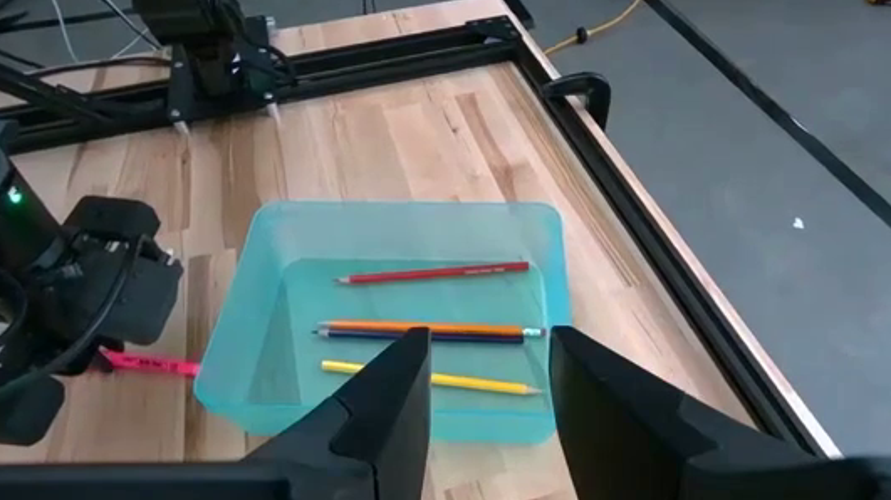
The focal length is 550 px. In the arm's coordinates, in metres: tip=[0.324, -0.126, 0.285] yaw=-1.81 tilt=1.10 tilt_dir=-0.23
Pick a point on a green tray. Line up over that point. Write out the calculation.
Green tray: at (269, 304)
Where the gripper would land: below the image
Offset right in the image ≈ -0.170 m
Offset up in the image ≈ 0.226 m
Image right, in the arm's axes = (cos(yaw), sin(yaw)) = (cos(-1.81), sin(-1.81)) = (-0.237, -0.972)
Image up, in the arm's axes = (-sin(yaw), cos(yaw)) = (0.972, -0.237)
Move = offset right × image right + offset up × image up = -0.170 × (-0.237, -0.972) + 0.226 × (0.972, -0.237) = (0.260, 0.112) m
Goal = tip + move = (0.324, -0.126) + (0.260, 0.112) = (0.584, -0.014) m
Length of the move = √(0.260² + 0.112²) = 0.283 m
Lined up already (within 0.02 m)? 0.283 ≥ 0.02, so no
